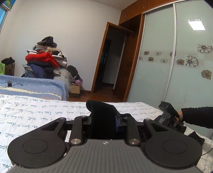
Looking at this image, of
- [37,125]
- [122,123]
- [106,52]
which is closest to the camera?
[122,123]

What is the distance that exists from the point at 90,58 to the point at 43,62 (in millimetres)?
1279

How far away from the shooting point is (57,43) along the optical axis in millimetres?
2052

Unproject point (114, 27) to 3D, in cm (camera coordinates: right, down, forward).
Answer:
(26.8, -185.8, 254.9)

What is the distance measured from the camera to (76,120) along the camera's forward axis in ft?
0.315

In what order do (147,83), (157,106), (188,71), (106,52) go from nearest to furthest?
(188,71) < (157,106) < (147,83) < (106,52)

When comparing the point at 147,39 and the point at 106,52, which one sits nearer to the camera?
the point at 147,39

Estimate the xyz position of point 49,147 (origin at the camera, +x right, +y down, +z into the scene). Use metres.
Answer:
(-0.035, 0.037, 0.048)

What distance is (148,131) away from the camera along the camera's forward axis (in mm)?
74

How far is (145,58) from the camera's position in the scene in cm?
150.9

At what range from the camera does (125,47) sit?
2886 millimetres

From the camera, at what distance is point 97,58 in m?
2.628

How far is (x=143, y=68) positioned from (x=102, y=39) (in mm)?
1597

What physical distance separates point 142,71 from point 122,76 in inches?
50.47

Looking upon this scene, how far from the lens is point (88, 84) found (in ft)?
8.946

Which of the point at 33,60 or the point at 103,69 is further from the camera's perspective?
the point at 103,69

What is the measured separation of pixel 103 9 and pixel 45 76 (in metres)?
2.485

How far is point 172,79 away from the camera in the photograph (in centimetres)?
97.7

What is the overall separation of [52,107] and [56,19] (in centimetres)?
250.4

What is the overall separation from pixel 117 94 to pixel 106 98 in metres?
0.402

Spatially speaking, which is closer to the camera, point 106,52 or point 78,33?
point 78,33

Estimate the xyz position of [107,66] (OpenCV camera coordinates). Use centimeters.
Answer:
(7.8, -85.1, 352.7)

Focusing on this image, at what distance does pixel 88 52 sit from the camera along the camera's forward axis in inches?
97.20
